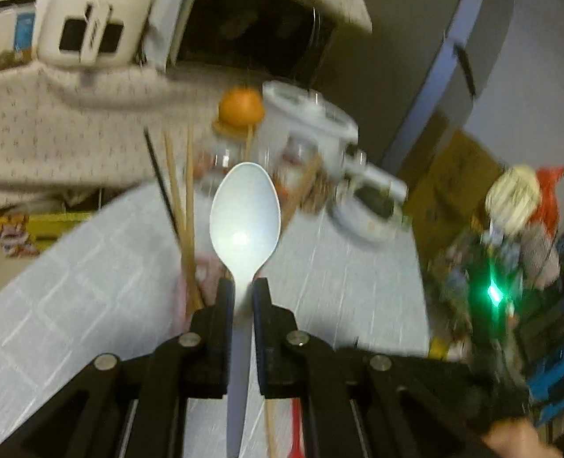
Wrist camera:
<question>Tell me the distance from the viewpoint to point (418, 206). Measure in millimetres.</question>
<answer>1201 mm</answer>
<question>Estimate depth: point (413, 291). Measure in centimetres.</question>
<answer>54.0 cm</answer>
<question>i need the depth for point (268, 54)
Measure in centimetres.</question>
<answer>56.8 cm</answer>
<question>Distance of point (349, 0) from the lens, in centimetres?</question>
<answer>53.2 cm</answer>
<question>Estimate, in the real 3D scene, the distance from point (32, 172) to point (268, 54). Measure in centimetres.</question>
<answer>61.3 cm</answer>
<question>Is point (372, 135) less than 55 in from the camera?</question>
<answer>Yes</answer>
